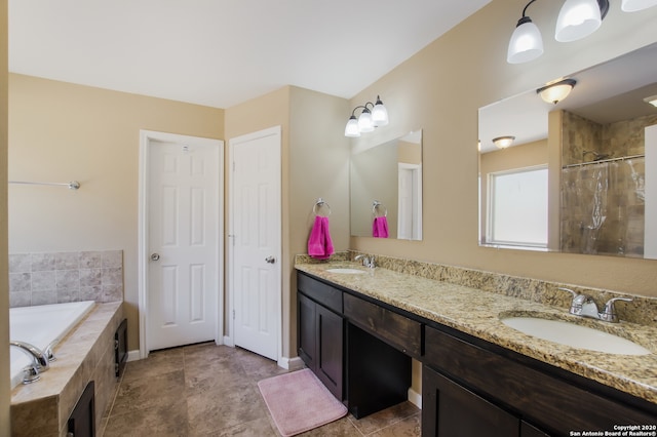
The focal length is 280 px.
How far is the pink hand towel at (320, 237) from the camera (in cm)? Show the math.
Edges: (320, 215), (320, 259)
True span ≈ 38.7 cm
Apparent span = 259 − 215 = 44 px
Distance = focal length × true span ÷ apparent span = 280 × 38.7 ÷ 44 = 246.3 cm
